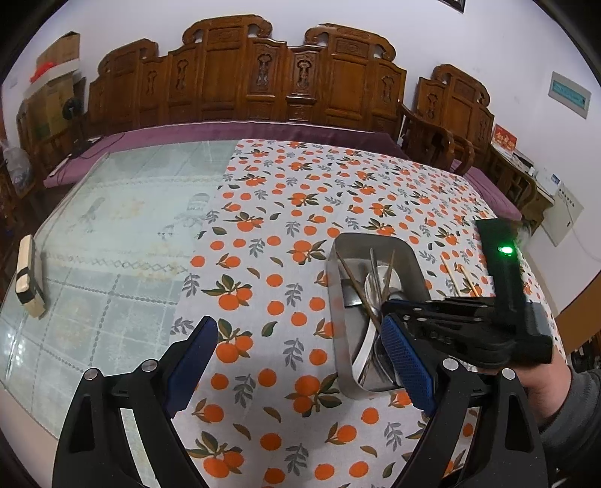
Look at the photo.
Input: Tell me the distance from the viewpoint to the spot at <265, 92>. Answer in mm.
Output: about 1023 mm
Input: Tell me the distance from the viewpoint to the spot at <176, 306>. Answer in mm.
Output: about 263 mm
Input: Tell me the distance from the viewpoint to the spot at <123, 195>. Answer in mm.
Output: about 411 mm
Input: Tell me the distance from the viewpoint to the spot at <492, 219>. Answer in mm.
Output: about 115 mm
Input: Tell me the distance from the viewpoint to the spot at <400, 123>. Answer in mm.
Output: about 1103 mm
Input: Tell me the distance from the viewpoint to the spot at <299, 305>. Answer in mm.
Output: about 292 mm
